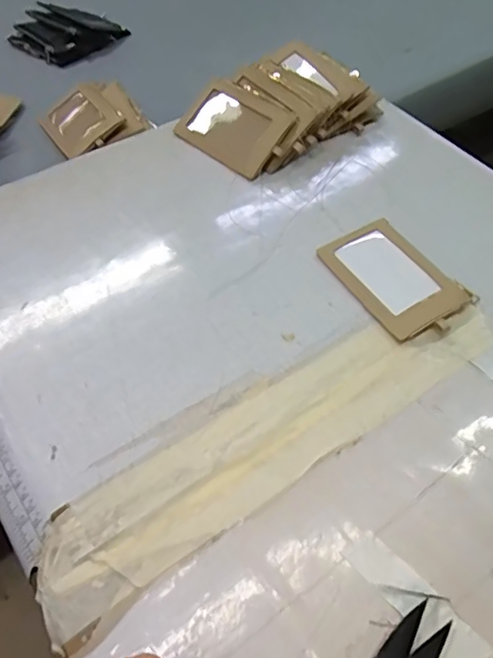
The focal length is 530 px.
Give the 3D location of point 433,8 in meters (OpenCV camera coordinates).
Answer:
(0.368, -0.632, 1.036)

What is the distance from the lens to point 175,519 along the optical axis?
12.64 inches

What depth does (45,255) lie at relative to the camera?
17.62 inches

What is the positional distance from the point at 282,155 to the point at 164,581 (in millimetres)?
376

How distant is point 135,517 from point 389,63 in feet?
3.577

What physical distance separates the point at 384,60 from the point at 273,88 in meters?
0.709

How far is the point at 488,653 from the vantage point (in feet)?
0.926

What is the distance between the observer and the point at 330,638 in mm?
287

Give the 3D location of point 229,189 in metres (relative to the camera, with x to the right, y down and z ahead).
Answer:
(-0.016, -0.132, 0.501)

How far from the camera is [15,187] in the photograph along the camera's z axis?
48.8 cm

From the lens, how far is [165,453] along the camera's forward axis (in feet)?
1.132

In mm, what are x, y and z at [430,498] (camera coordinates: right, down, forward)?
(116, 107, 332)

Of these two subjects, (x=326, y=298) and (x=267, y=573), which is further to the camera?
(x=326, y=298)

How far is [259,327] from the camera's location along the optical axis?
0.406 m

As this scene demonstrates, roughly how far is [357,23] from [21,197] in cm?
90.6

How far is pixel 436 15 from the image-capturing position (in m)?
1.038

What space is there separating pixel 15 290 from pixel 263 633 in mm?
317

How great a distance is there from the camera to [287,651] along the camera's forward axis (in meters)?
0.286

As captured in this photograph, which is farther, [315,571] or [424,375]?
[424,375]

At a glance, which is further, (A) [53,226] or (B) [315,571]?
(A) [53,226]

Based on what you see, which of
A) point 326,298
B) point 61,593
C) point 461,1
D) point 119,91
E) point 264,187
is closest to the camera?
point 61,593

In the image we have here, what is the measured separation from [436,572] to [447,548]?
1.6 centimetres

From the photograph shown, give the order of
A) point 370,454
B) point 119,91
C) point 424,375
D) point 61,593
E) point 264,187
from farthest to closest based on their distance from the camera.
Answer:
point 119,91 > point 264,187 > point 424,375 > point 370,454 > point 61,593
